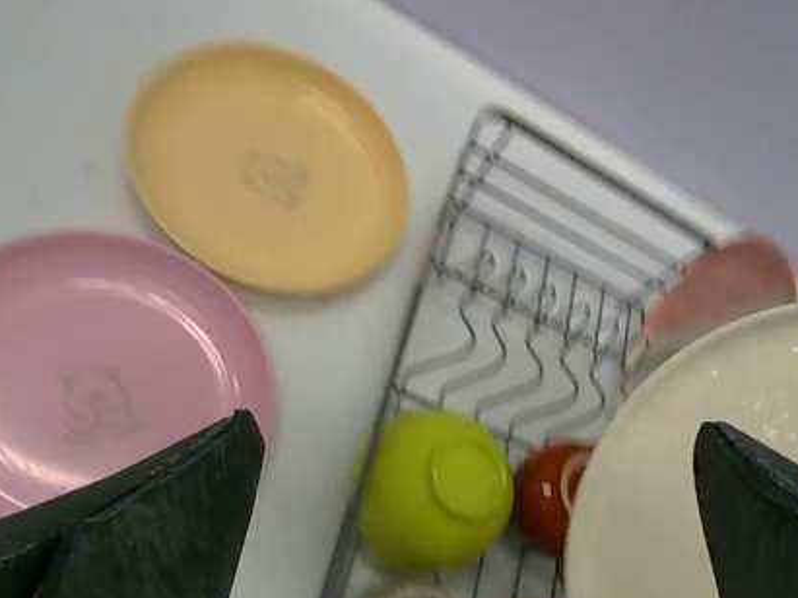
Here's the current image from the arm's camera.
<question>Between the green bowl at x=435, y=490 and the yellow plate at x=268, y=166, which is nearer the lens?</question>
<answer>green bowl</answer>
<question>Between the pinkish plate at x=721, y=284 and the pink plate at x=63, y=377, which is nearer the lens?</question>
<answer>pink plate</answer>
<question>Give the depth of the red-brown mug at x=554, y=494 relative to the camera. (in metres)</question>
<answer>0.503</answer>
<question>How wide is the yellow plate at x=268, y=166 from the gripper's point of view (metres)?</question>
<answer>0.204</answer>
<question>If you measured straight from the red-brown mug at x=554, y=494 to the pink plate at x=63, y=377 with a ruler, what would you get (metres)?</question>
<answer>0.307</answer>
